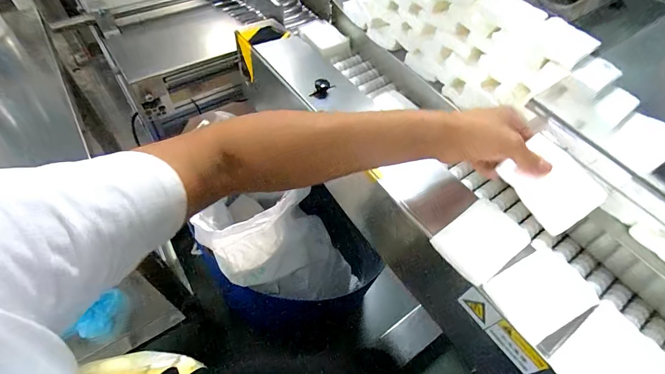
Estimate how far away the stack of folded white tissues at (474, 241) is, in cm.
41.7
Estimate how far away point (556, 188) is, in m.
0.407
